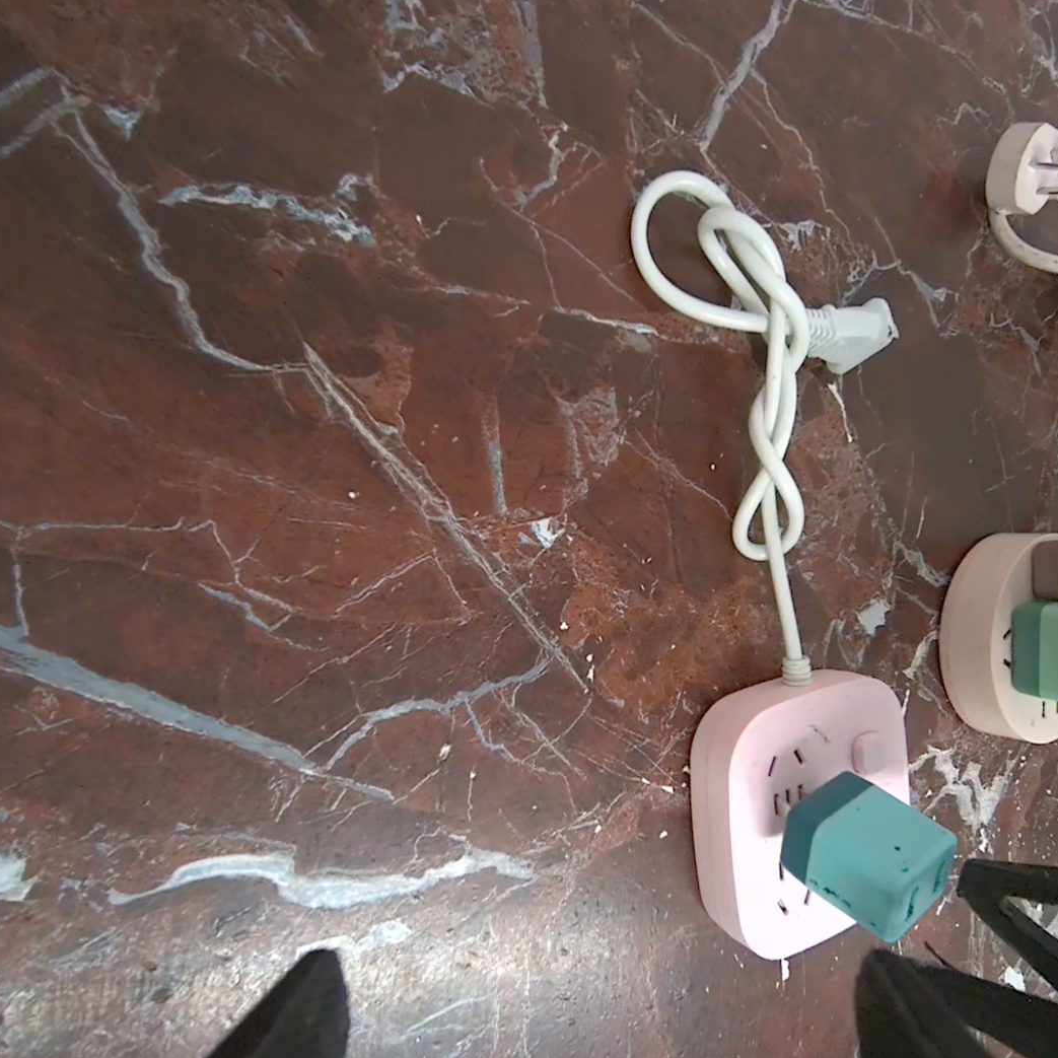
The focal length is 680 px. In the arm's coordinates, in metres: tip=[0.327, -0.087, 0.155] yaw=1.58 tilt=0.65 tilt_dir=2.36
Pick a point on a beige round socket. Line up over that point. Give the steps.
Beige round socket: at (992, 577)
Spot straight below the gripper: (383, 760)
Offset right in the image ~ 0.286 m
Offset up in the image ~ 0.055 m
Image right, in the arm's axes = (cos(yaw), sin(yaw)) = (cos(1.58), sin(1.58)) = (-0.009, 1.000)
Image up, in the arm's axes = (-sin(yaw), cos(yaw)) = (-1.000, -0.009)
Move = offset right * image right + offset up * image up = 0.286 * (-0.009, 1.000) + 0.055 * (-1.000, -0.009) = (-0.058, 0.286) m
Goal = tip + move = (0.327, -0.087) + (-0.058, 0.286) = (0.269, 0.199) m
Length of the move = sqrt((-0.058)**2 + 0.286**2) = 0.292 m
Already lined up (within 0.02 m)? 0.292 >= 0.02, so no
